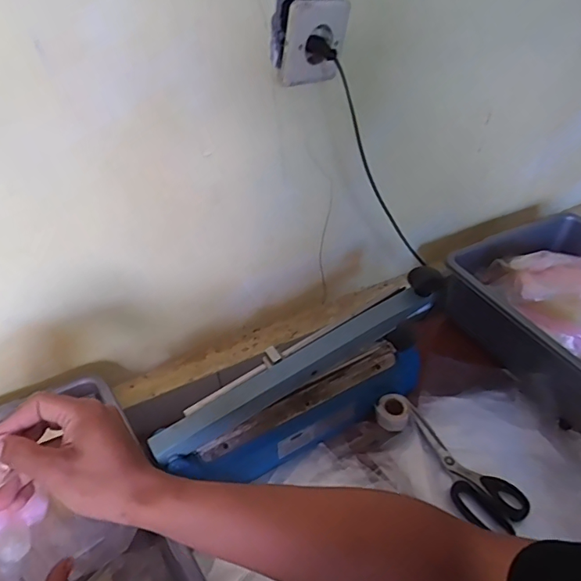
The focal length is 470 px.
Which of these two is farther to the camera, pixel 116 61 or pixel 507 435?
pixel 507 435

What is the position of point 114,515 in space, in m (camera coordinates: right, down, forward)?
(-0.132, 0.168, 0.340)

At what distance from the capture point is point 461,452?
25.29 inches

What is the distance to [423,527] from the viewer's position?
13.52 inches

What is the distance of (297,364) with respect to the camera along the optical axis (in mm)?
578

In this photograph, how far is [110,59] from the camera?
0.448 meters

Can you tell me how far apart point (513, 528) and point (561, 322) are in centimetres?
28.2

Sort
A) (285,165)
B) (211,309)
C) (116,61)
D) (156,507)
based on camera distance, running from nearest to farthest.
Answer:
(156,507), (116,61), (285,165), (211,309)

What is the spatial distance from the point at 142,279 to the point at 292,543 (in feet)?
1.188

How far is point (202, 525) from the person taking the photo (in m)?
0.348

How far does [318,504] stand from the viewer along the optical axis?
36.8 cm

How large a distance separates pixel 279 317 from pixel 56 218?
0.366 m

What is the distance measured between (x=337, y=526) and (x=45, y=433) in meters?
0.251

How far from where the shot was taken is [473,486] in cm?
59.5

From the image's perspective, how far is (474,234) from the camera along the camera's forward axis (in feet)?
3.203

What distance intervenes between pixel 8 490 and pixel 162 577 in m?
0.253

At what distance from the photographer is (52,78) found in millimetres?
425

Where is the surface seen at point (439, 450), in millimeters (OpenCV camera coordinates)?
(200, 217, 637)

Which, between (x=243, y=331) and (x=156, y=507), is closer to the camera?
(x=156, y=507)

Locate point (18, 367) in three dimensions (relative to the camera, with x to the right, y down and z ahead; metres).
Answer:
(-0.335, 0.094, 0.564)

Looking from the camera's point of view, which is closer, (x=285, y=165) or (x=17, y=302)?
(x=17, y=302)

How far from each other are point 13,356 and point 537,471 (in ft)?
2.220

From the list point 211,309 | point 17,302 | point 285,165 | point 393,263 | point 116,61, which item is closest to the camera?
point 116,61
